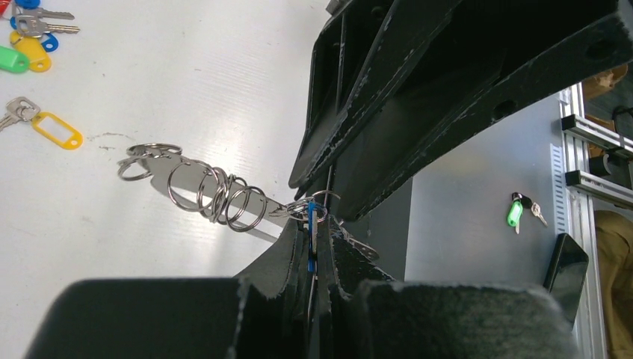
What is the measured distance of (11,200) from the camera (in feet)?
1.02

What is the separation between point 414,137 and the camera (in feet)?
0.44

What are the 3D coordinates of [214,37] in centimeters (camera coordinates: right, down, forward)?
(-13.5, -18.7, 42.7)

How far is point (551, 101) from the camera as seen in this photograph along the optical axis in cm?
69.2

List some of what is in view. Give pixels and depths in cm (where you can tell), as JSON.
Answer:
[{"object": "flat metal strip", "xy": [210, 191]}, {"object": "yellow-tagged key", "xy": [60, 132], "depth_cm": 33.8}, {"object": "green-tagged key", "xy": [514, 212], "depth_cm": 56.6}, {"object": "blue key tag", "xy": [311, 221], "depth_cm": 12.7}]

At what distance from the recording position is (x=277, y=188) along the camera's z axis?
16.33 inches

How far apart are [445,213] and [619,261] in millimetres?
600

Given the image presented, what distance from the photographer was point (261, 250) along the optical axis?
0.39m

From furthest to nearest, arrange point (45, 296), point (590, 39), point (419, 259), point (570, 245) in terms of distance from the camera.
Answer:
1. point (570, 245)
2. point (419, 259)
3. point (45, 296)
4. point (590, 39)

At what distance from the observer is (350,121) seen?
0.12m

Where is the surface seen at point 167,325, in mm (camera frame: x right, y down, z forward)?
(-14, 13, 30)

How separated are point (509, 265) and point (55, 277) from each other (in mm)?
626

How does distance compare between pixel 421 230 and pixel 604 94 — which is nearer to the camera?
pixel 421 230

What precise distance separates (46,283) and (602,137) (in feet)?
3.29

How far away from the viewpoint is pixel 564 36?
10.5 cm

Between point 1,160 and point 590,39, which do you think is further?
point 1,160

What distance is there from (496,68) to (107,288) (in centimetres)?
13.2

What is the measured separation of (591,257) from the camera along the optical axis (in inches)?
25.05
